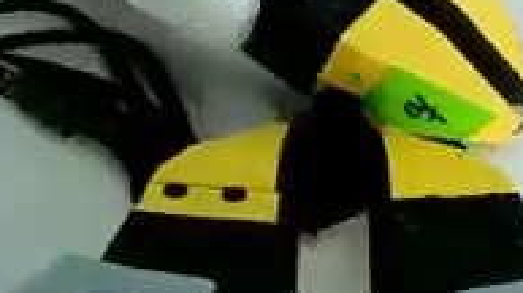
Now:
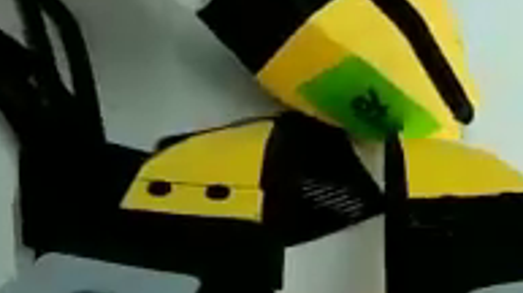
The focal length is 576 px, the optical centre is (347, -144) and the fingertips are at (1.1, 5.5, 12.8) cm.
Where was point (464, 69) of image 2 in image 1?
[519, 53]
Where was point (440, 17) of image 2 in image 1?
[485, 7]
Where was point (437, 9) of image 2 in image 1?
out of view
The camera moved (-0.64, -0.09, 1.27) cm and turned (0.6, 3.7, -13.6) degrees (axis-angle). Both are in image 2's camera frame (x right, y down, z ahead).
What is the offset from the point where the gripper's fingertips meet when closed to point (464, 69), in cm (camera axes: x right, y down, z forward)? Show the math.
In image 1: (519, 53)
Lens distortion: large, but it mostly cancels out here
Without the rotation = (519, 53) rotated by (-0.6, -3.7, 13.6) degrees = (429, 87)
Shift in x = 429 - 464 = -35 px
Pixels from centre = 429 - 347 = 82 px
Depth = (focal length * move right - pixels from centre * move ahead) / shift = (576 * (-0.64) - 82 * 1.27) / (-35) = (-368.64 - 104.14) / (-35) = -472.78 / (-35) = 13.5 cm
Right of the camera ≈ 2.9 cm
Down from the camera ≈ 5.3 cm
From the fingertips = (right, down, depth) - fingertips = (2.9, 5.3, 13.5) - (1.1, 5.5, 12.8) = (1.8, -0.2, 0.7) cm
Would the fingertips close on that exact spot? maybe
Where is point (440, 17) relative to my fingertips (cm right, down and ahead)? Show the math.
In image 1: (485, 7)
Lens distortion: small
Without the rotation = (485, 7) rotated by (-0.6, -3.7, 13.6) degrees = (407, 35)
Shift in x = 407 - 440 = -33 px
Pixels from centre = 407 - 347 = 60 px
Depth = (focal length * move right - pixels from centre * move ahead) / shift = (576 * (-0.64) - 60 * 1.27) / (-33) = (-368.64 - 76.2) / (-33) = -444.84 / (-33) = 13.5 cm
Right of the camera = (x - centre x) * depth / focal length = (440 - 347) * 13.5 / 576 = 2.2 cm
Down from the camera = (y - centre y) * depth / focal length = (17 - (-144)) * 13.5 / 576 = 3.8 cm
From the fingertips = (right, down, depth) - fingertips = (2.2, 3.8, 13.5) - (1.1, 5.5, 12.8) = (1.1, -1.7, 0.7) cm
Would the fingertips close on that exact spot? maybe
